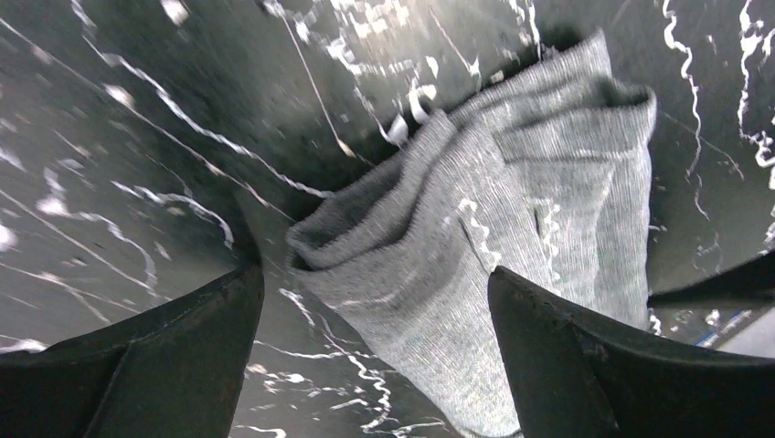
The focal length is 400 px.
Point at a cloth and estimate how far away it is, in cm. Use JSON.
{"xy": [512, 187], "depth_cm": 15.4}
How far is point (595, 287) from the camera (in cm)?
19.9
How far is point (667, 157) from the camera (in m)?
0.200
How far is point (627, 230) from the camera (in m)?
0.181
